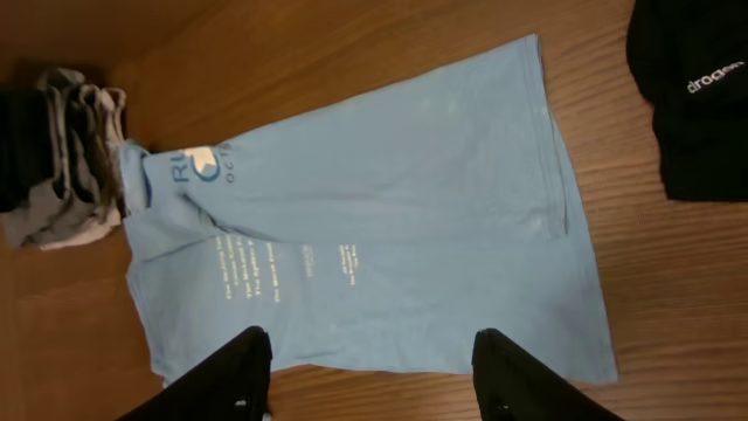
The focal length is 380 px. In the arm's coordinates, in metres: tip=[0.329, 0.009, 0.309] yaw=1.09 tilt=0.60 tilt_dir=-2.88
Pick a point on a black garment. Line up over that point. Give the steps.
Black garment: pixel (695, 94)
Going straight down, the gripper lands at: (505, 245)
Error right in the image ≈ 0.147 m
Error up in the image ≈ 0.129 m
Image right, in the arm's axes = (cos(yaw), sin(yaw)) = (cos(1.09), sin(1.09)) = (0.462, 0.887)
Image up, in the arm's axes = (-sin(yaw), cos(yaw)) = (-0.887, 0.462)
Move = error right × image right + error up × image up = 0.147 × (0.462, 0.887) + 0.129 × (-0.887, 0.462) = (-0.047, 0.190) m
Target = tip + move = (0.329, 0.009) + (-0.047, 0.190) = (0.282, 0.199) m
Length of the move = √((-0.047)² + 0.190²) = 0.196 m
Lined up before the move (within 0.02 m)? 0.196 ≥ 0.02, so no
